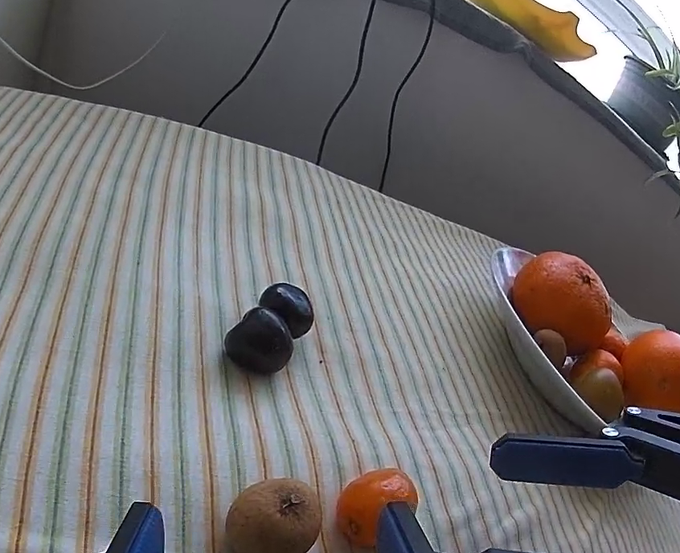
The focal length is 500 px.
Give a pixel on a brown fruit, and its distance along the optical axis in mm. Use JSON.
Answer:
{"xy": [273, 521], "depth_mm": 117}

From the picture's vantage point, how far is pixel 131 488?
0.12m

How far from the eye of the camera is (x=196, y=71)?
45.4 centimetres

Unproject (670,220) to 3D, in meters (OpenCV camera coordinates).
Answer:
(0.547, -0.123, 0.682)

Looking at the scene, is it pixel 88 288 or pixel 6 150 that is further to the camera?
pixel 6 150

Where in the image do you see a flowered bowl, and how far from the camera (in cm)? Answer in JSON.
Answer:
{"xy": [524, 343], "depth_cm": 26.1}

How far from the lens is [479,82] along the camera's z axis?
52.0cm

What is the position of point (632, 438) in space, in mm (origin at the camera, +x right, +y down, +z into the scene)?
(116, 55, 160)

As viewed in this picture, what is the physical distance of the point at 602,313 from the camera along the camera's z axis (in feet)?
0.96

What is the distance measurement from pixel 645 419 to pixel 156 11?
500 mm

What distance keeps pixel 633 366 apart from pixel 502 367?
9.3cm

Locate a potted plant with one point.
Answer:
(659,92)

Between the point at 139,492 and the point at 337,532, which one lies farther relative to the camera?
the point at 337,532

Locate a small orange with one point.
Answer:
(378, 506)

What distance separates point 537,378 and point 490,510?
4.30 inches

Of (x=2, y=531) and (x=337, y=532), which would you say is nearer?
(x=2, y=531)

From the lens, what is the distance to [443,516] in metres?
0.17

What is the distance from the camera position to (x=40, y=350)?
0.14m

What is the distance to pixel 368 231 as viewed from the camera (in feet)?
1.08

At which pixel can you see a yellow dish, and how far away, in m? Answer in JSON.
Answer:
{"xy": [524, 10], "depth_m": 0.495}

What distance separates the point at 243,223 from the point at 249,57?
0.27m

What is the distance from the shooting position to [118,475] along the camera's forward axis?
0.12 m
